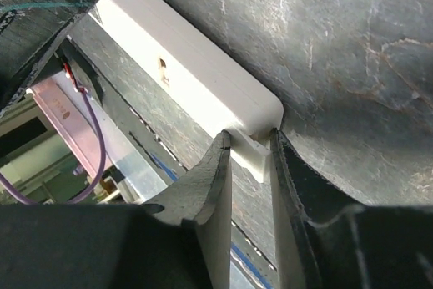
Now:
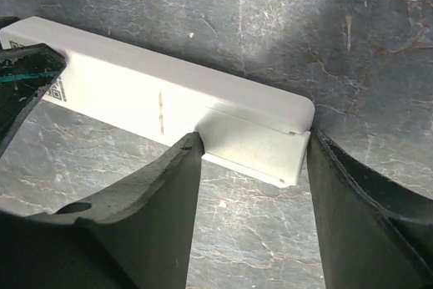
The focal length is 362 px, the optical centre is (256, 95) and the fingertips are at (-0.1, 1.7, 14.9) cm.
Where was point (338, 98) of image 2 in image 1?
[300, 106]
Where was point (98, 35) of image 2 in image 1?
out of view
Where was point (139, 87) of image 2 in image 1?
[146, 43]
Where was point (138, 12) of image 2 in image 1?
out of view
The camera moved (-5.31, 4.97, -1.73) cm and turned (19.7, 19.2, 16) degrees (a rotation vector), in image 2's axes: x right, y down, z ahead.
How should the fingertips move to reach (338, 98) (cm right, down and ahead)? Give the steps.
Same point in image 1: (300, 106)
Lens distortion: small
Without the rotation = (300, 106) rotated by (-19.7, -19.2, -16) degrees = (197, 242)
Parallax in y = 242 - 98 = 144 px
Pixels from centre = 242 - 95 = 147 px
Depth = (focal length * move down - pixels from centre * move ahead) / parallax = (362 * 4.97 - 147 * (-1.73)) / 144 = (1799.14 - (-254.31)) / 144 = 2053.45 / 144 = 14.3 cm
Right of the camera = (x - centre x) * depth / focal length = (338 - 256) * 14.3 / 362 = 3.2 cm
Down from the camera = (y - centre y) * depth / focal length = (98 - 95) * 14.3 / 362 = 0.1 cm
From the fingertips = (right, down, depth) - fingertips = (3.2, 0.1, 14.3) - (-0.1, 1.7, 14.9) = (3.3, -1.6, -0.6) cm
Between the fingers? maybe
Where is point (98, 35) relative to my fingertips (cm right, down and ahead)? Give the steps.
Same point in image 1: out of view, so can't triangulate
Depth by eye ~ 16.3 cm
Right of the camera = (x - centre x) * depth / focal length = (98 - 256) * 16.3 / 362 = -7.1 cm
Down from the camera = (y - centre y) * depth / focal length = (35 - 95) * 16.3 / 362 = -2.7 cm
From the fingertips = (right, down, depth) - fingertips = (-7.1, -2.7, 16.3) - (-0.1, 1.7, 14.9) = (-7.0, -4.4, 1.4) cm
Between the fingers? no
